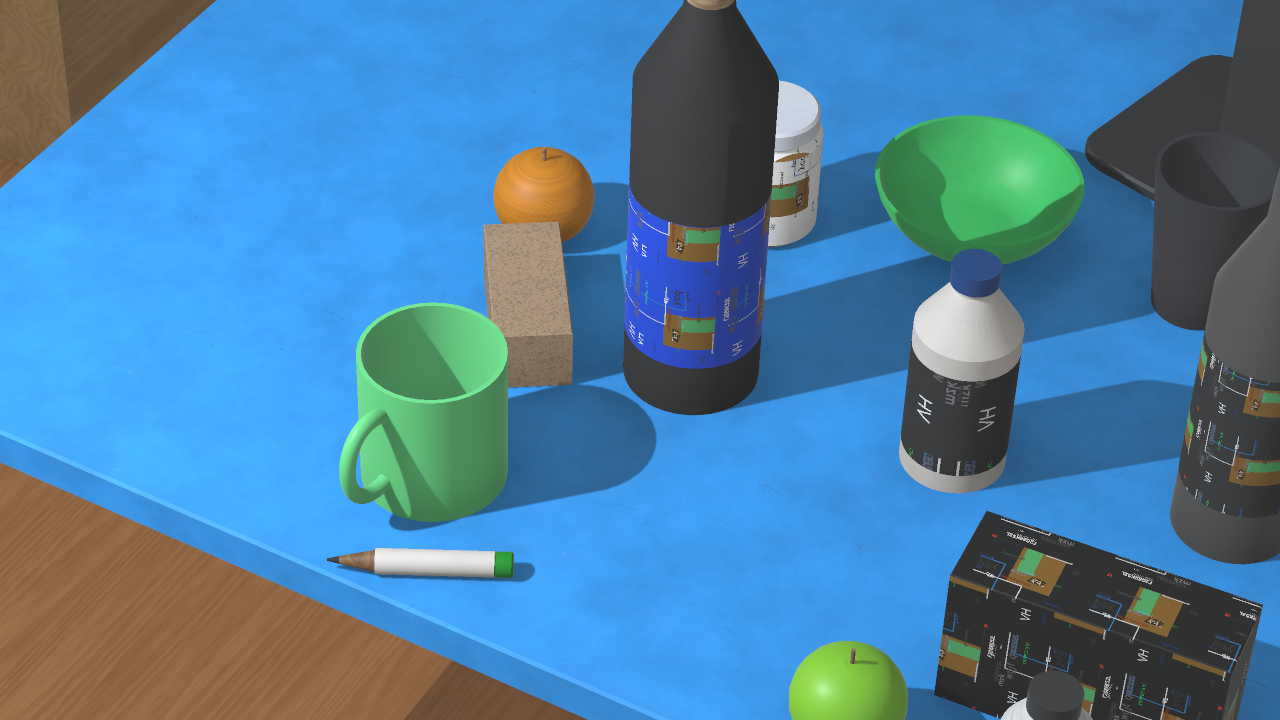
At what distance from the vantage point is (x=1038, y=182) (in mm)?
2187

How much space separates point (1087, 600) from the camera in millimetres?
1779

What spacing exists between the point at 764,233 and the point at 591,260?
0.687ft

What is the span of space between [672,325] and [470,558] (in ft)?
0.657

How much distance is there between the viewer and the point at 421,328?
196.5 cm

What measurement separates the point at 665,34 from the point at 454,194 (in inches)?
13.69

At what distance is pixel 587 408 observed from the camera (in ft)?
6.674

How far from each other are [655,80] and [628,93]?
0.399 m

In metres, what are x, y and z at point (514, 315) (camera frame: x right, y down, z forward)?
(-0.080, -0.028, 2.031)

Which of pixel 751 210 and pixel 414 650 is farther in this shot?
pixel 414 650

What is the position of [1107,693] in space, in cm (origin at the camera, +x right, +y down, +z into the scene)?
(26.3, 18.8, 179.4)

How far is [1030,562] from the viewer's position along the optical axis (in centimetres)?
180.0

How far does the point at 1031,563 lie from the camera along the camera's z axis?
180.0cm

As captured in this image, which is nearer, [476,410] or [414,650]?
[476,410]

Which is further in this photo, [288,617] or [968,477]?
[288,617]

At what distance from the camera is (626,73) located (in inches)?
90.59

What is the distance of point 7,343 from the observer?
6.775 feet
